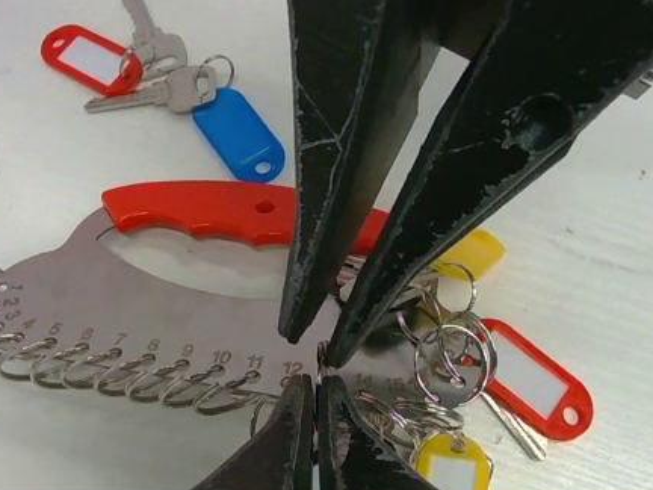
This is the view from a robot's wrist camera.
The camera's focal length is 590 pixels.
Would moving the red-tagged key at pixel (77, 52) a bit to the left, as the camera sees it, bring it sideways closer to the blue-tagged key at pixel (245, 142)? no
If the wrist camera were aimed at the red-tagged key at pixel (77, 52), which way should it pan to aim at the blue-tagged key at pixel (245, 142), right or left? right
